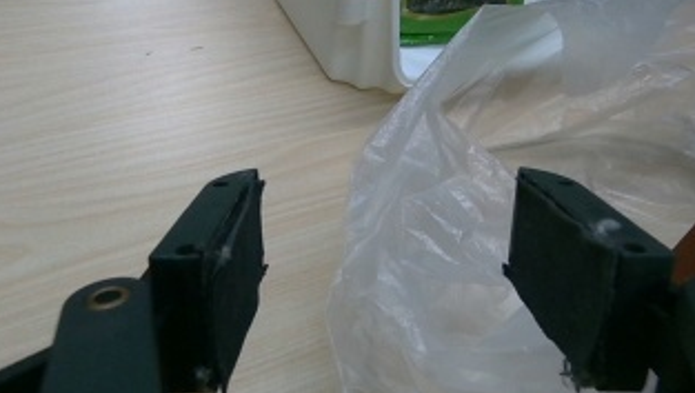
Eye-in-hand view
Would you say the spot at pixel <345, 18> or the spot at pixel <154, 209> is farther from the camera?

spot at pixel <345, 18>

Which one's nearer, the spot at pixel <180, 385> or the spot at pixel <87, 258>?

spot at pixel <180, 385>

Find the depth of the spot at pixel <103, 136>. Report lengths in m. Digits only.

0.265

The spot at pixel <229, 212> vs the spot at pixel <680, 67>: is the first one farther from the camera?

no

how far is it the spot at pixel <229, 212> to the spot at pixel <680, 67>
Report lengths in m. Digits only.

0.295

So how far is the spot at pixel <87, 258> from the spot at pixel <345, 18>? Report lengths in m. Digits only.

0.181

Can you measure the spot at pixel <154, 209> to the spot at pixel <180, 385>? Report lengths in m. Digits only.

0.175

